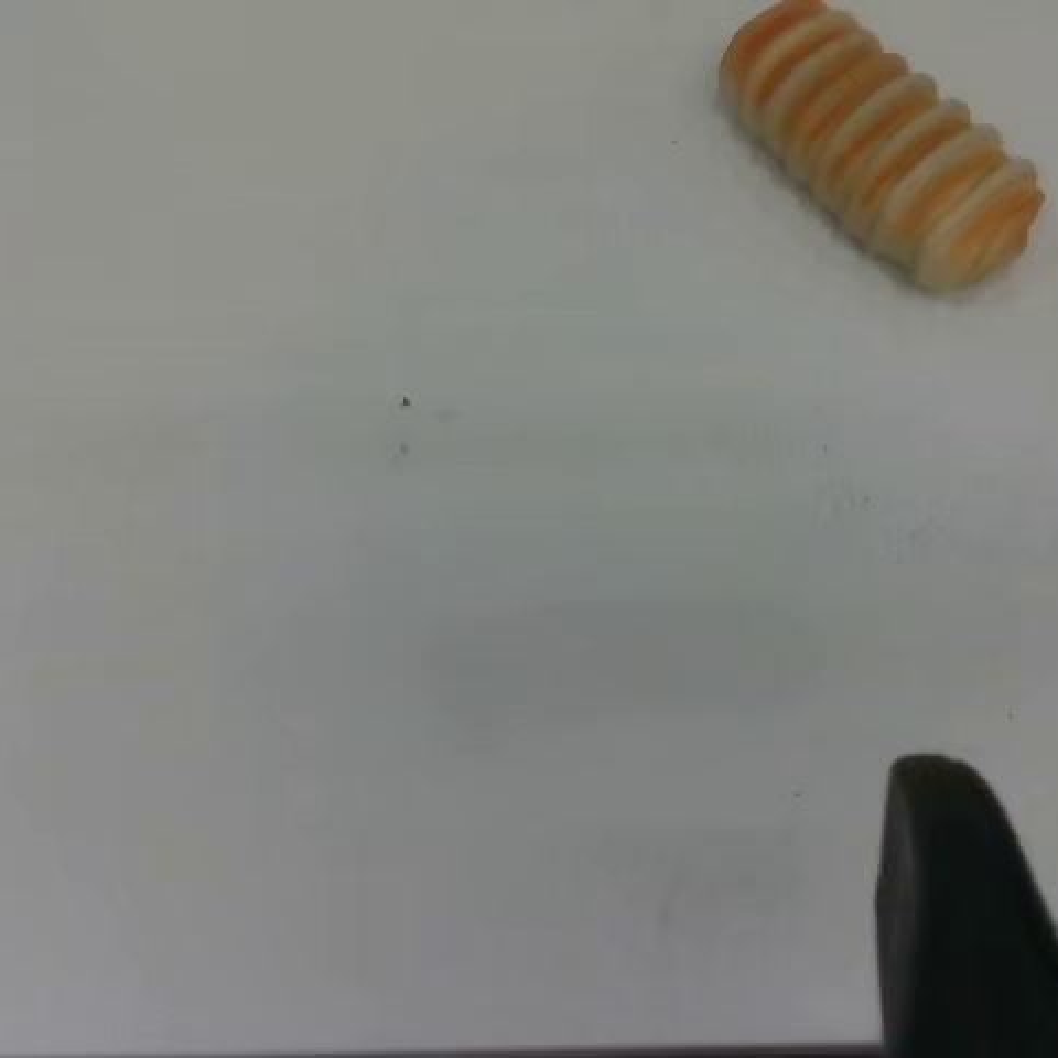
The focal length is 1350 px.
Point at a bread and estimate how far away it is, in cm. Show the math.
Pixel: (922, 186)
Endpoints: (828, 207), (929, 80)
Apparent span = √((929 − 828)² + (207 − 80)²) = 162 px
Physical span ≈ 6.0 cm
Depth = focal length × physical span / apparent span = 1350 × 6.0 / 162 = 50.0 cm
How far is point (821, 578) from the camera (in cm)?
46.8
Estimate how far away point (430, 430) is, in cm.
49.8
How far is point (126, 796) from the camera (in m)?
0.436
